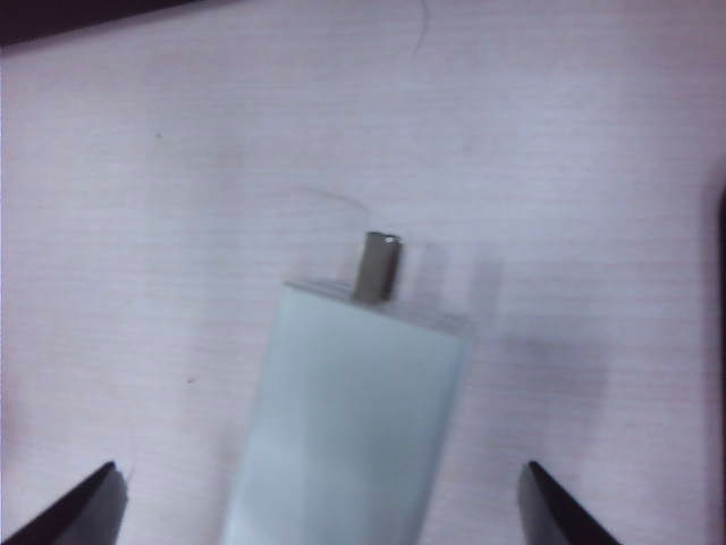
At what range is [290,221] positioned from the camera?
15.4 centimetres

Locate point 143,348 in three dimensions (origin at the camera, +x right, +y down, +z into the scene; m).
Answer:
(-0.074, 0.025, 0.169)

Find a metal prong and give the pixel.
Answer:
(377, 267)

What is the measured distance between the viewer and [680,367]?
127 mm

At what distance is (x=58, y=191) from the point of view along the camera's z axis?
0.579 feet

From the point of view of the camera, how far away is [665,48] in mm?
127

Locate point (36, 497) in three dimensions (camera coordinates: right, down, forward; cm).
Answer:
(-11.7, 8.0, 18.1)

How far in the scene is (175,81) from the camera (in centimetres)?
16.4

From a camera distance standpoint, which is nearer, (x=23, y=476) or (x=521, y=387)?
(x=521, y=387)

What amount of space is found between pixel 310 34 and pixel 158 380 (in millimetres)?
117

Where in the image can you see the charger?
(353, 421)

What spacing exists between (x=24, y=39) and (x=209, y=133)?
81 millimetres

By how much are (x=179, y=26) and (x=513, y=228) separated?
0.12 metres

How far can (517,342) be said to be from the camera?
0.450ft

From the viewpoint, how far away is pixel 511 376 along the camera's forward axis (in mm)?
138

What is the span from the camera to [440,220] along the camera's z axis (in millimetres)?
142

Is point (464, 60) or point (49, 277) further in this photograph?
point (49, 277)

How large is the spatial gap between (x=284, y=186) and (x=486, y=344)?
0.07 metres

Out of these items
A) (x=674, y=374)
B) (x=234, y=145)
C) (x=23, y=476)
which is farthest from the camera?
(x=23, y=476)
